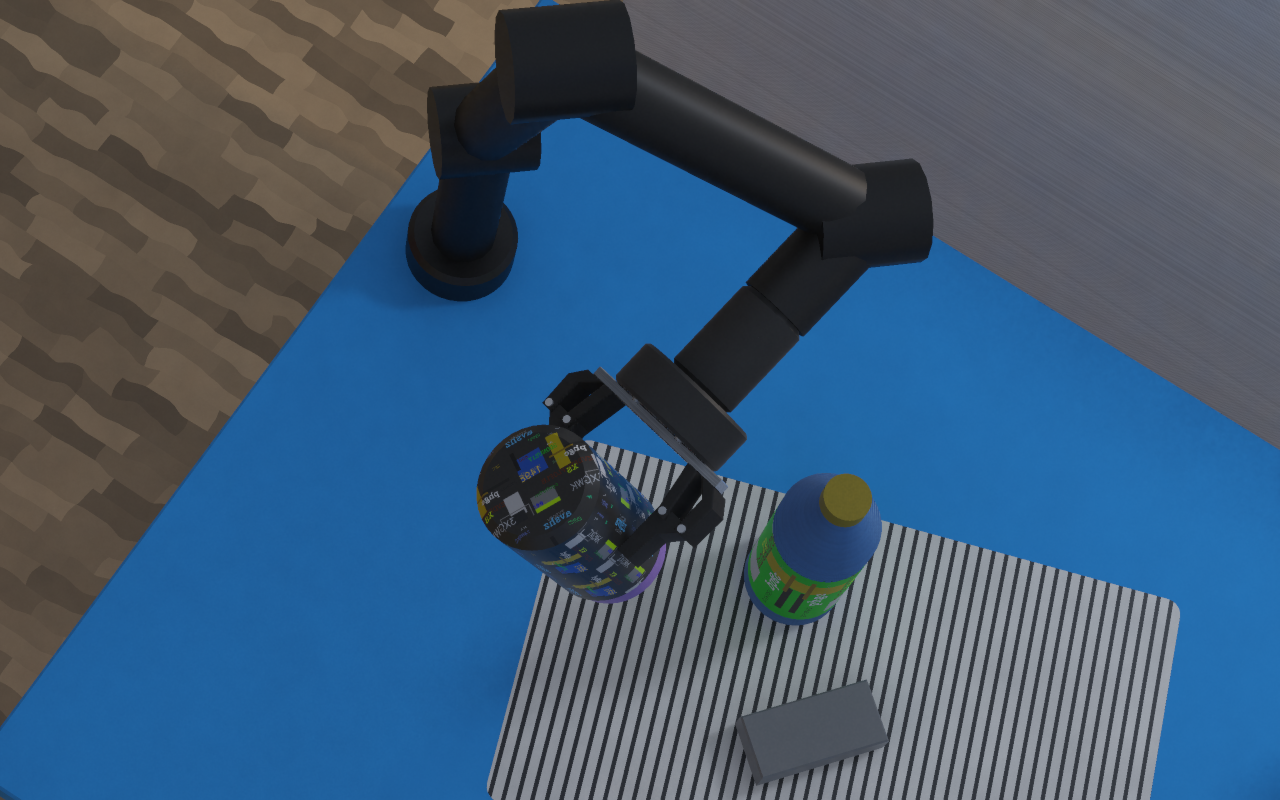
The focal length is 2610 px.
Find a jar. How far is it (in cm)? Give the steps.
Position in the image: (566, 513)
Edge pixels: (534, 566), (610, 465)
Span in the image = √((610 - 534)² + (566 - 465)²) = 126 px
Real span ≈ 6.7 cm
Depth = focal length · real span / span in the image = 2610 · 6.7 / 126 = 138.8 cm
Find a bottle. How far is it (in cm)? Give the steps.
Position in the image: (813, 548)
Edge pixels: (770, 519), (857, 575)
Span in the image = √((857 - 770)² + (575 - 519)²) = 103 px
Real span ≈ 6.3 cm
Depth = focal length · real span / span in the image = 2610 · 6.3 / 103 = 159.6 cm
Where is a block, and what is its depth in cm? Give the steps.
Position in the image: (811, 732)
Edge pixels: (745, 752), (878, 712)
Span in the image = √((878 - 745)² + (752 - 712)²) = 139 px
Real span ≈ 9.1 cm
Depth = focal length · real span / span in the image = 2610 · 9.1 / 139 = 170.9 cm
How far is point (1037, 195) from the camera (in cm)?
213.6
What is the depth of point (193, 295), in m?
2.74
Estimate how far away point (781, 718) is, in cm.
167.6
